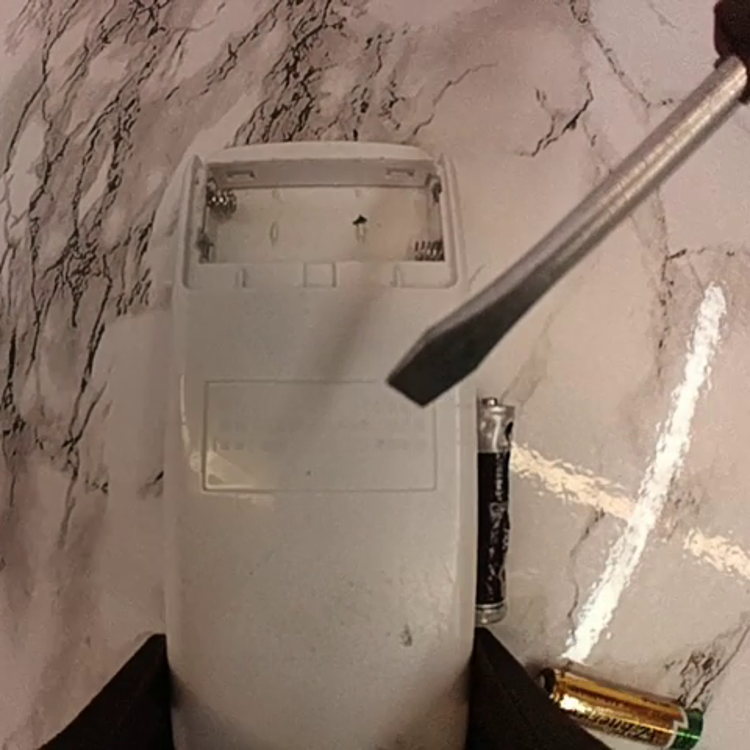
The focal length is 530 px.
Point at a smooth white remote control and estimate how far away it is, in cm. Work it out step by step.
Location: (311, 516)
Edge pixels: (167, 446), (475, 446)
Size in the image = 475 - 167 = 308 px
True size ≈ 5.1 cm
Distance from the camera = focal length * true size / size in the image = 530 * 5.1 / 308 = 8.8 cm
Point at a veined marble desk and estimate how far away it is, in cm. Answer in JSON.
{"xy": [38, 189], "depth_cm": 13.2}
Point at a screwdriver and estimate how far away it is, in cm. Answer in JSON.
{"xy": [569, 236], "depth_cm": 4.2}
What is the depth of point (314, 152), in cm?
9.7
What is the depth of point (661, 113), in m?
0.098
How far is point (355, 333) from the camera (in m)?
0.086
